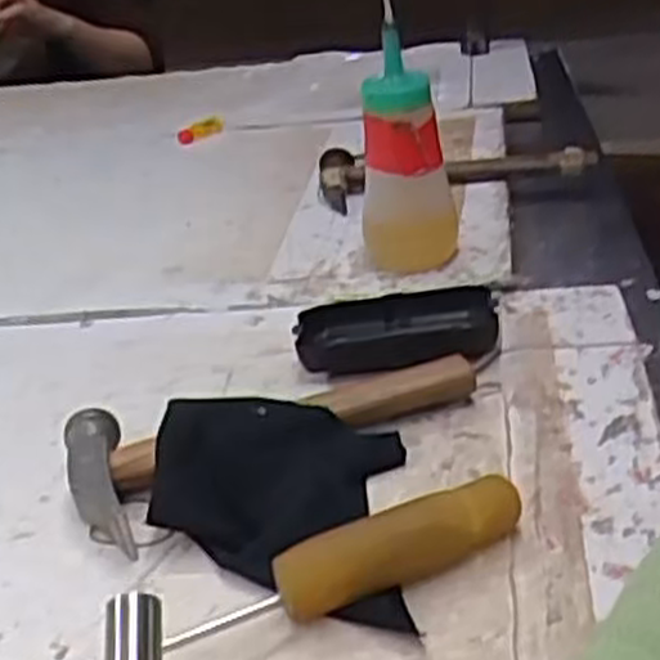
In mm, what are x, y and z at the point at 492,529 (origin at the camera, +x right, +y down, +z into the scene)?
(66, 81, 400)

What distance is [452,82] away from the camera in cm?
111.6

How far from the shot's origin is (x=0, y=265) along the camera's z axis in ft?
2.447

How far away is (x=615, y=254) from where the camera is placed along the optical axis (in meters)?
0.682

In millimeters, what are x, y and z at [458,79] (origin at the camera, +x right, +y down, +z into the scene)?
(150, -294, 1134)

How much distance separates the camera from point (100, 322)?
64.7cm

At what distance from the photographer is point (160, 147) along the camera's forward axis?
1.000m

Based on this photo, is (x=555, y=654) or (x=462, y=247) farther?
(x=462, y=247)

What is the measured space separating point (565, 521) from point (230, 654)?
0.485ft

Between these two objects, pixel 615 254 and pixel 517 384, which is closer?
pixel 517 384

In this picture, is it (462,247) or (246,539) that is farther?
(462,247)

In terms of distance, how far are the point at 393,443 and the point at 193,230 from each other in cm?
37.2

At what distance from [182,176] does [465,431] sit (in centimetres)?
54.8

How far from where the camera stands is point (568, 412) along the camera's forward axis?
490 mm

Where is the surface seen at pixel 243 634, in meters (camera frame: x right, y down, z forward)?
(-0.032, 0.115, 0.381)

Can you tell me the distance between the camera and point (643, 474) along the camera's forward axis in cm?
43.7

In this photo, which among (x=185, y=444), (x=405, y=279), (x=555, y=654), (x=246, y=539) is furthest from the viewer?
(x=405, y=279)

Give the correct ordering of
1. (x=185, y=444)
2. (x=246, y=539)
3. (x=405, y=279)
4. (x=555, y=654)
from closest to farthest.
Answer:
(x=555, y=654)
(x=246, y=539)
(x=185, y=444)
(x=405, y=279)

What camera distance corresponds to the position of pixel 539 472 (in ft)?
1.464

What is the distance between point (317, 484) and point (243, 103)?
2.368 feet

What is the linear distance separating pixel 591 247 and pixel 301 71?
2.101 ft

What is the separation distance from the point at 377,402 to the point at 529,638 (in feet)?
0.514

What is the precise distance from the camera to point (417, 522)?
0.392m
